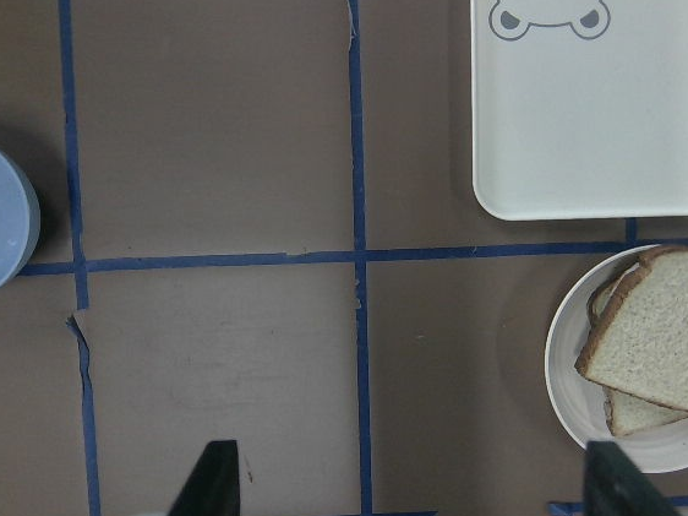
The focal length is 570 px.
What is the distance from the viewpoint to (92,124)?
487 millimetres

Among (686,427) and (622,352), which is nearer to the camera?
(622,352)

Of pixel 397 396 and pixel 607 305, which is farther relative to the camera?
pixel 397 396

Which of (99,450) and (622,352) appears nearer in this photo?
(622,352)

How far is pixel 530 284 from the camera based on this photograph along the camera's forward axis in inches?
19.65

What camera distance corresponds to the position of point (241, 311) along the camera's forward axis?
19.69 inches

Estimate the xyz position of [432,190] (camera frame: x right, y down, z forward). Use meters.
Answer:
(0.078, -0.059, 0.491)

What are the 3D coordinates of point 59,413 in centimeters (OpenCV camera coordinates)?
(-24.9, 13.6, 50.8)

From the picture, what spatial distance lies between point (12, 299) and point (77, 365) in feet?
0.26

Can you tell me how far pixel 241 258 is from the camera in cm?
49.6

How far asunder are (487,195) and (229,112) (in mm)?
234

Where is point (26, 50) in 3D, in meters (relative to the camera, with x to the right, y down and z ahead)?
(-0.267, -0.174, 0.482)

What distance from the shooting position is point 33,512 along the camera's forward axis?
516mm

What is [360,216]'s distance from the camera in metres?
0.49

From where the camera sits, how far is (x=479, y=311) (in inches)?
19.70

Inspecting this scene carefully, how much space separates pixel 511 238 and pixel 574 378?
0.451 ft

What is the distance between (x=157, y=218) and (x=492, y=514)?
0.40 metres

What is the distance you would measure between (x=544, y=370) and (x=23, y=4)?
1.801 ft

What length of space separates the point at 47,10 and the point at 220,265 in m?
0.26

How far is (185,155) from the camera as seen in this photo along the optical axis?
0.49m

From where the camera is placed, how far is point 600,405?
50.0cm
